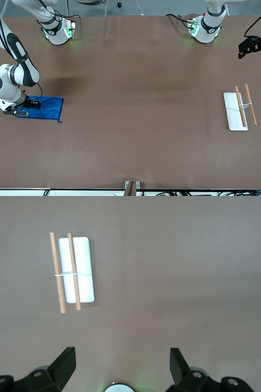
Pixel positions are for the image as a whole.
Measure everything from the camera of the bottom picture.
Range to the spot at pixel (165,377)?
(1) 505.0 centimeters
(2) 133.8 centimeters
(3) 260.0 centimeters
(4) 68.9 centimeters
(4)
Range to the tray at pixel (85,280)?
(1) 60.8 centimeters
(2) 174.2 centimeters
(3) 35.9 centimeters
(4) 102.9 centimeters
(1)
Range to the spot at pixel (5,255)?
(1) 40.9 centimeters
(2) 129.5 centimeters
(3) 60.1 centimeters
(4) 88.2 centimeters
(3)
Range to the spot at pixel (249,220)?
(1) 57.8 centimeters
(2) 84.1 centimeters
(1)
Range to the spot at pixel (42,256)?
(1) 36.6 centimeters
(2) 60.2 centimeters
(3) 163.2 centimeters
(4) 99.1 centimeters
(2)
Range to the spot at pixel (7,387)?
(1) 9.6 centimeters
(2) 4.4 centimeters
(1)
